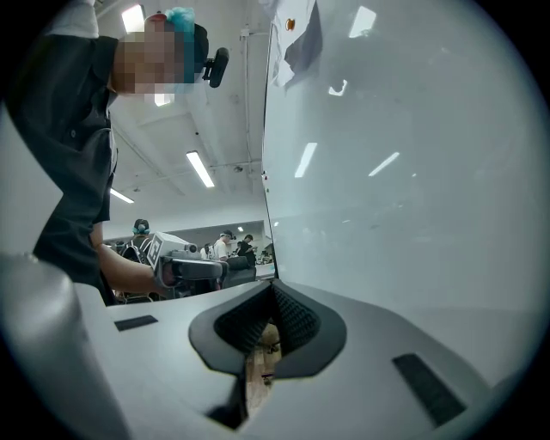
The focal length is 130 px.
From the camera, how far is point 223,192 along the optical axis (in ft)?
12.231

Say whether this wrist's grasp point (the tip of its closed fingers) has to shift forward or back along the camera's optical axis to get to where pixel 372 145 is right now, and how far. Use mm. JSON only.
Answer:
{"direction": "back", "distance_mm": 23}

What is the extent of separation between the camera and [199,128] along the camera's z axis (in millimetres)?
1782

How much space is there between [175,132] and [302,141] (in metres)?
2.786

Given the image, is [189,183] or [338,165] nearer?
[338,165]

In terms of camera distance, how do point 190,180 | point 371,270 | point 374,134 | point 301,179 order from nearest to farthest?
point 374,134 → point 371,270 → point 301,179 → point 190,180

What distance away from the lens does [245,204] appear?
3905 mm

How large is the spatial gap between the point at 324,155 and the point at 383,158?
91 millimetres

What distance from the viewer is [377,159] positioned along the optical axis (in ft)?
0.272

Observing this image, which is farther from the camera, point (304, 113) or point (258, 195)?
point (258, 195)

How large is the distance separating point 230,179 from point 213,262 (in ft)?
11.188

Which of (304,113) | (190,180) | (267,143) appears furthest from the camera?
(190,180)

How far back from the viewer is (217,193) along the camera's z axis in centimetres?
374.4

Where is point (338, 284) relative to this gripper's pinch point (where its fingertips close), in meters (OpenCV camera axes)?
(0.098, 0.041, 0.060)

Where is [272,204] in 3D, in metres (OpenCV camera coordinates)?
(-0.013, -0.080, 0.720)

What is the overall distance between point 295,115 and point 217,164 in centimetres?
298.8

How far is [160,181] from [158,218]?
1.239m

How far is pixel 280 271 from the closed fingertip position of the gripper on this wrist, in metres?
0.702

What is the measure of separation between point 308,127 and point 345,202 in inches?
5.43

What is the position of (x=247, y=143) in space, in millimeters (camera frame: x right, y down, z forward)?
(-518, -1454, 2243)

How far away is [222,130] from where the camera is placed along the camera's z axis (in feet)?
6.328

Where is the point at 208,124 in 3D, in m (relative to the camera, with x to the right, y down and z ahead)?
(-1.119, -1.599, 1.754)

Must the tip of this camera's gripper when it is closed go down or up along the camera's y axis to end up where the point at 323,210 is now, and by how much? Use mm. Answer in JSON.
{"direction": "up", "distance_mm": 67}

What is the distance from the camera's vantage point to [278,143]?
0.394 m

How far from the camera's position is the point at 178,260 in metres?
0.184

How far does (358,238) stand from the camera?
0.120 meters

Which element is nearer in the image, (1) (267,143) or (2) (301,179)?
(2) (301,179)
